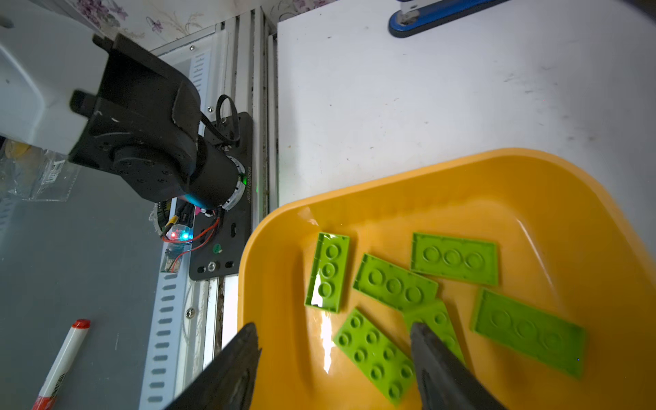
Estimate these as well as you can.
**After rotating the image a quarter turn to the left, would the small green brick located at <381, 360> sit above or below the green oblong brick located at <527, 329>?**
below

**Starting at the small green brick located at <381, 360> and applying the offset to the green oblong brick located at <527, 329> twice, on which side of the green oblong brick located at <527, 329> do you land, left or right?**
right

